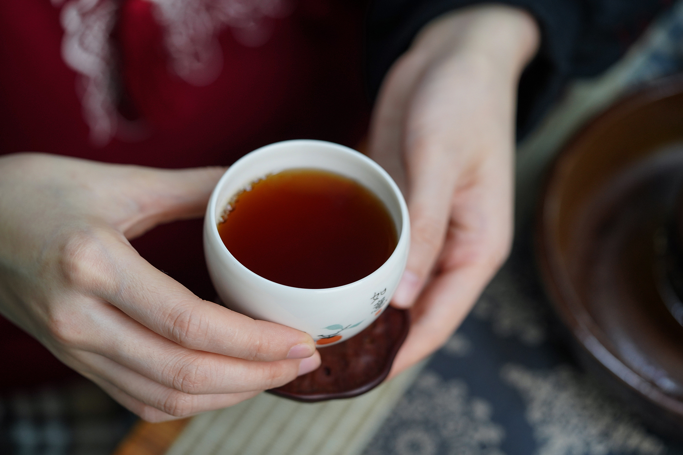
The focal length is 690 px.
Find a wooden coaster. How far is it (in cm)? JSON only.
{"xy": [352, 362], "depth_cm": 25.7}
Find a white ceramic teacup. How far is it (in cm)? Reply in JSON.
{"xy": [302, 302], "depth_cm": 21.8}
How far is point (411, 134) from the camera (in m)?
0.296
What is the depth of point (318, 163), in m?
0.267
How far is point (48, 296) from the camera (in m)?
0.228
